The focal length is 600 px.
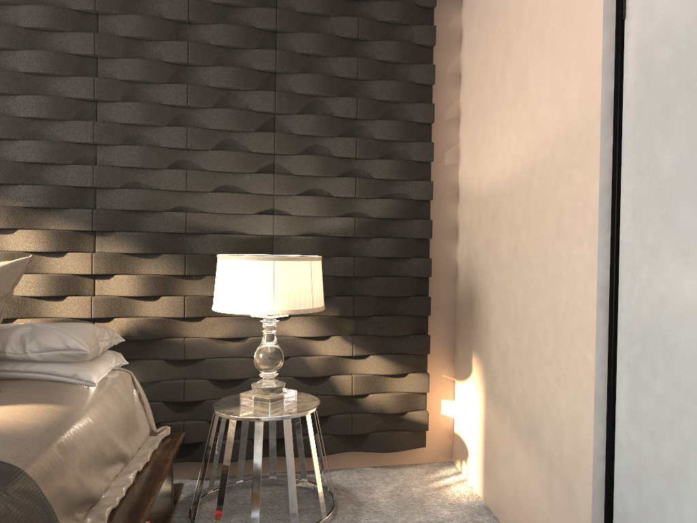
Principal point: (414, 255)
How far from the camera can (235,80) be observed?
2849mm

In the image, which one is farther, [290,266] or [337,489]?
[337,489]

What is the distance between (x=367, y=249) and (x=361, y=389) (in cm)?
71

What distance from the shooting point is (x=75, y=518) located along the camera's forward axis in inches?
71.4

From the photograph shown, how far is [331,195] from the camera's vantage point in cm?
299

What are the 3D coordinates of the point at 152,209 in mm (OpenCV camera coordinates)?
(-1218, -214, 2781)

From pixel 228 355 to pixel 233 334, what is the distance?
115 millimetres

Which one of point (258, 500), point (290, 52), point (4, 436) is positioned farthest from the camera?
point (290, 52)

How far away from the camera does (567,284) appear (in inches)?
77.2

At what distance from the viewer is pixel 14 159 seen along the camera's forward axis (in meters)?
2.67

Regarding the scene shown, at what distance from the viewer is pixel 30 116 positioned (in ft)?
8.73

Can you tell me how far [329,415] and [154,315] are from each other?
3.18ft

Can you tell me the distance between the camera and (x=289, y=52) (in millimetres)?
2918

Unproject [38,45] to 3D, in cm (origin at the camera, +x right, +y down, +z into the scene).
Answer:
(-169, -94, 269)

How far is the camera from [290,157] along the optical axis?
9.67ft

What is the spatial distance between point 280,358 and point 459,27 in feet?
6.43

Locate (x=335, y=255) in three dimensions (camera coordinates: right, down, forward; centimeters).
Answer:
(-39, 0, 300)

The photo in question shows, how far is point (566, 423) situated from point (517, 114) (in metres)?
1.21

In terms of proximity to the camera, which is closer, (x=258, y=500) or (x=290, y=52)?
(x=258, y=500)

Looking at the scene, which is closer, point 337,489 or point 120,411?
point 120,411

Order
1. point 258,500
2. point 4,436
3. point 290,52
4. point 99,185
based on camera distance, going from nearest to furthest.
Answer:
1. point 4,436
2. point 258,500
3. point 99,185
4. point 290,52

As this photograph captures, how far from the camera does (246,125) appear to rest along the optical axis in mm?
2875

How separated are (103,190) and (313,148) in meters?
0.98
